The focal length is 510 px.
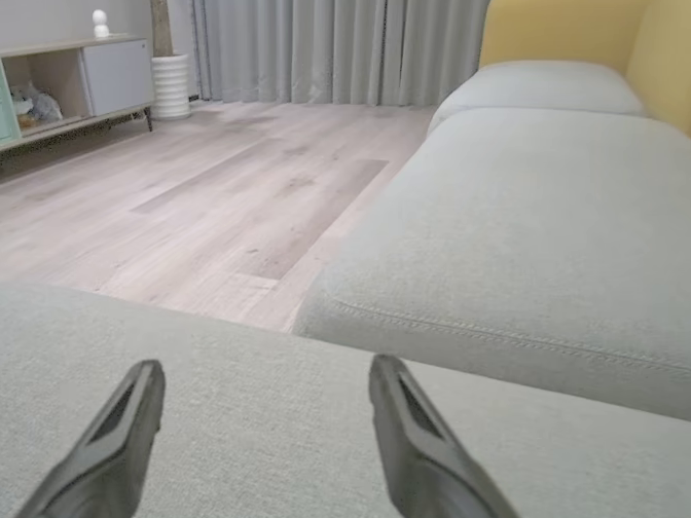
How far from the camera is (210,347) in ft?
1.272

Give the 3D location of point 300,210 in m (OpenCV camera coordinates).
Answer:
(-0.156, -0.164, 1.790)

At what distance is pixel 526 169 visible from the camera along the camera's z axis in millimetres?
893

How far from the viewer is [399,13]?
3410mm

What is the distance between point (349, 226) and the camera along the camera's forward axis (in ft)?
5.418

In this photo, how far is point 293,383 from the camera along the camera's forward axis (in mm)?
347

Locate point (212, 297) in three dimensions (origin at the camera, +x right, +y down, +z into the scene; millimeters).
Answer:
(-324, 93, 1218)

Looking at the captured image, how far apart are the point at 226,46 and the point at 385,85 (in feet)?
3.812

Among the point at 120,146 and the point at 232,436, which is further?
the point at 120,146

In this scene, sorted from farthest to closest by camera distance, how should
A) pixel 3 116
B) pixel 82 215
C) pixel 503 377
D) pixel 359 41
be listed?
pixel 359 41 > pixel 3 116 > pixel 82 215 > pixel 503 377

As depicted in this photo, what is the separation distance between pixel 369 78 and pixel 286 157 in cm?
143.5

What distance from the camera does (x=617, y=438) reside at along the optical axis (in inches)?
12.60

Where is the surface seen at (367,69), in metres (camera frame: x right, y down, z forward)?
(0.124, -1.212, 3.566)

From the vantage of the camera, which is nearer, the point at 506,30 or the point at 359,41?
the point at 506,30

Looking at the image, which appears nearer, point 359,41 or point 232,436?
point 232,436

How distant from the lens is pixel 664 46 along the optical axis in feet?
5.928

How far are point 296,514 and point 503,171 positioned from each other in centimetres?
74.1

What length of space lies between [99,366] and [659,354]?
47.2 cm

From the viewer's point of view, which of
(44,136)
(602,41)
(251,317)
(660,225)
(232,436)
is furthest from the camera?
(602,41)

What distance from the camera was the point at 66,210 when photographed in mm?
1771

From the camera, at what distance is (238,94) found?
12.619ft

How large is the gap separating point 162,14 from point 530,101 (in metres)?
2.369

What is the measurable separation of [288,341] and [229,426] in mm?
111
